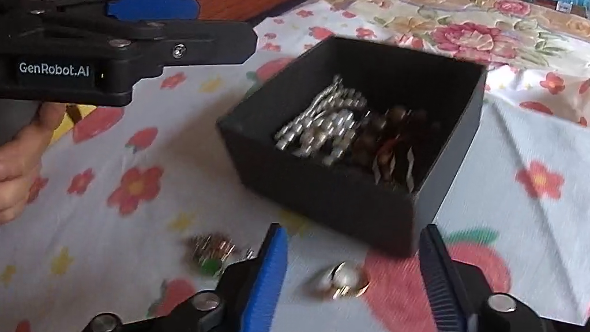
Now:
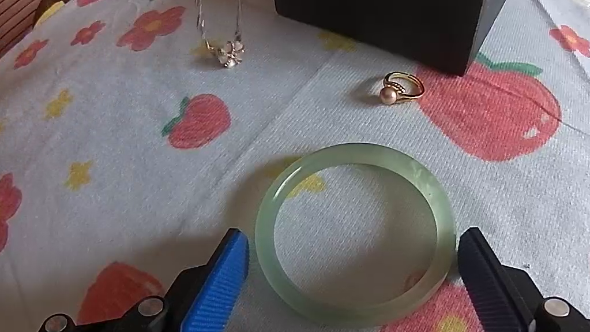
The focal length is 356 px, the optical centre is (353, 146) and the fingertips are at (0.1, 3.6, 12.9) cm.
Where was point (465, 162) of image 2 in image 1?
out of view
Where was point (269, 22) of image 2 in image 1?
[236, 194]
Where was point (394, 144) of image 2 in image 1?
out of view
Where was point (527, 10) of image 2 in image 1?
[495, 149]
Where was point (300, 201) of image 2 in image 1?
out of view
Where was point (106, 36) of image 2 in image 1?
[97, 191]
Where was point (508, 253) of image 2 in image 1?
out of view
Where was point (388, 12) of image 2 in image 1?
[334, 209]
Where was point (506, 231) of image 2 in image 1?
out of view
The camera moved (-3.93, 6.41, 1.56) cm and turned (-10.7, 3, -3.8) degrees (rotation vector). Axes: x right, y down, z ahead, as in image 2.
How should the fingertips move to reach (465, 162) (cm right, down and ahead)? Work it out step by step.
Match in image 1: out of view, so can't triangulate
Estimated depth ~ 14.6 cm
Right of the camera ~ 4.8 cm
Down from the camera ~ 0.7 cm
Offset = (right, down, depth) - fingertips = (4.8, 0.7, 14.6) - (0.1, 3.6, 12.9) = (4.7, -2.9, 1.7) cm
Is that point where the fingertips would close? no
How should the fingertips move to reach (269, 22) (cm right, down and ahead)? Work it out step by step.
Match in image 1: (236, 194)
Lens distortion: too large to triangulate
Estimated depth ~ 21.3 cm
Right of the camera ~ -5.4 cm
Down from the camera ~ -7.9 cm
Offset = (right, down, depth) - fingertips = (-5.4, -7.9, 21.3) - (0.1, 3.6, 12.9) = (-5.5, -11.5, 8.4) cm
Is that point where the fingertips would close? no
